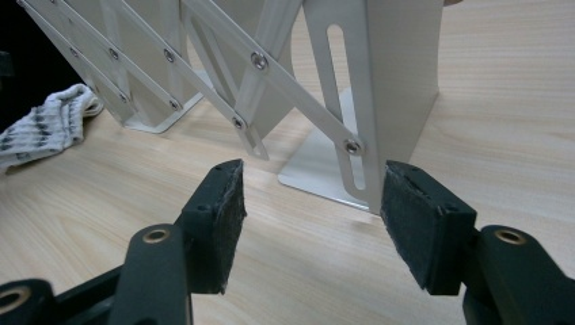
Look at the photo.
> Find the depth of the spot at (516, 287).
about 52 mm
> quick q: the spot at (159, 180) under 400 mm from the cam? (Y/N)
Y
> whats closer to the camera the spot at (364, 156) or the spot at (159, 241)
the spot at (159, 241)
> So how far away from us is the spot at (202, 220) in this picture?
about 69 mm
